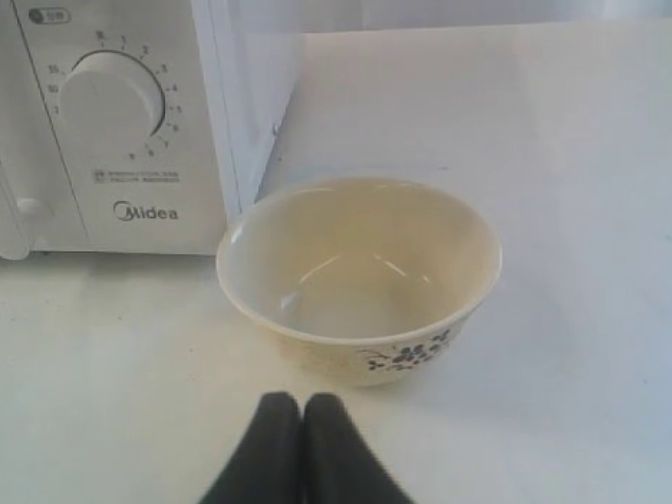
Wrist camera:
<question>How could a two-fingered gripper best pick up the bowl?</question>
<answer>Pinch its rim gently and lift level</answer>
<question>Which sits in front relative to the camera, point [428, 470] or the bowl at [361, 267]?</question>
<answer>Point [428, 470] is closer to the camera.</answer>
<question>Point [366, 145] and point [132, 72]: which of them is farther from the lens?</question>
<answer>Point [366, 145].</answer>
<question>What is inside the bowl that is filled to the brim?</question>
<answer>The bowl isn't filled to the brim; it looks empty.</answer>
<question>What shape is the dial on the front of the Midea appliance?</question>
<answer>Round</answer>
